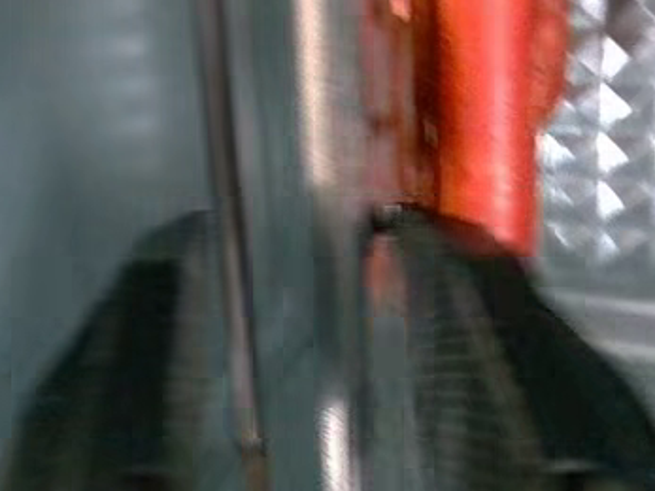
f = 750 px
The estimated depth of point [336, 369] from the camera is 4 in.
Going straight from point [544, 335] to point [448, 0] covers 2 in.
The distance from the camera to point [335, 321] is 4 in.
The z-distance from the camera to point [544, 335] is 3 in.
